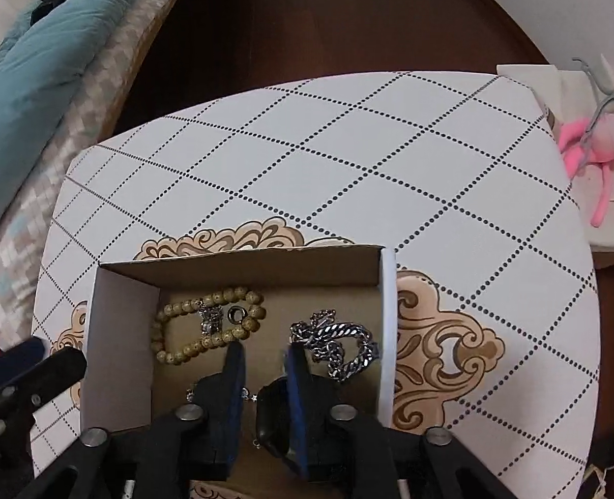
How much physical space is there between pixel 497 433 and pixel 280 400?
147 mm

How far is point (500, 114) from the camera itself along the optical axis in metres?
0.22

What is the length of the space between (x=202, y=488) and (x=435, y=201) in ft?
0.90

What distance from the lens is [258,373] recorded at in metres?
0.20

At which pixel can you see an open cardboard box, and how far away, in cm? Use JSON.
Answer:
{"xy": [386, 323], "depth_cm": 12.4}

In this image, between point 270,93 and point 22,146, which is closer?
point 270,93

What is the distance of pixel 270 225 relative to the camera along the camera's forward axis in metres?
0.23

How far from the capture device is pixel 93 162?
1.045 ft

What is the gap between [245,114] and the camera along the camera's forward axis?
273 mm

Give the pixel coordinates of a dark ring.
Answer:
[238, 315]

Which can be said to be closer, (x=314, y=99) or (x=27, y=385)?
(x=27, y=385)

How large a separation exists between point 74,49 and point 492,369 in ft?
2.19

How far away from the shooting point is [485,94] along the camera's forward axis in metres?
0.23

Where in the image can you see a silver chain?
(338, 339)

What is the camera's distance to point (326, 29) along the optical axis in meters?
0.93

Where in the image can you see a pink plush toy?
(612, 129)

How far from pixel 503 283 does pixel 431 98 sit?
16.1 centimetres

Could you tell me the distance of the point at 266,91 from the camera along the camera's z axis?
27.8 cm

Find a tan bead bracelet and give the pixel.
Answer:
(211, 327)

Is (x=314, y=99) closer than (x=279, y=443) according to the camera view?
No

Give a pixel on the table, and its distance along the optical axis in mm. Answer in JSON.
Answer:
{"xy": [318, 155], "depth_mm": 241}

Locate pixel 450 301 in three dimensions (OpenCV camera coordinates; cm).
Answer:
(9.3, 3.1, 18.6)

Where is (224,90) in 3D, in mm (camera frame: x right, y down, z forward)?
(-259, -540, 935)
